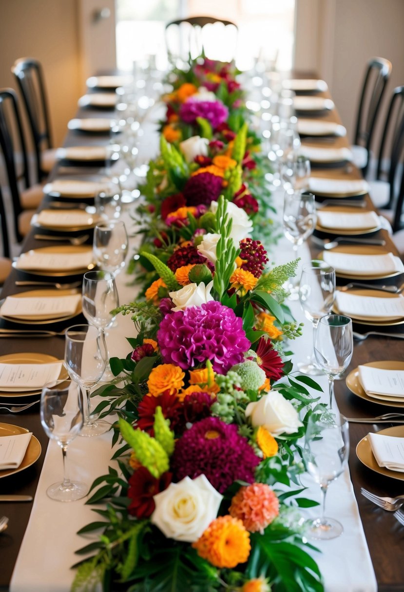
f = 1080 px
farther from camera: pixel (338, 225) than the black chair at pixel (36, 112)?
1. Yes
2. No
2.
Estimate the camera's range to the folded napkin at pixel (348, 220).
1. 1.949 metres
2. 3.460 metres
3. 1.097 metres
2.
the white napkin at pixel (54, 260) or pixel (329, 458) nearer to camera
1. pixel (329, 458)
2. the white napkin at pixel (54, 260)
1.
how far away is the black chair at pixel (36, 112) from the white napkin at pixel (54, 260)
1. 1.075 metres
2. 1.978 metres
2.
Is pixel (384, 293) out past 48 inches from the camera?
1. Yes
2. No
1.
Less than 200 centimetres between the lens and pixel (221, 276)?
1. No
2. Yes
1.
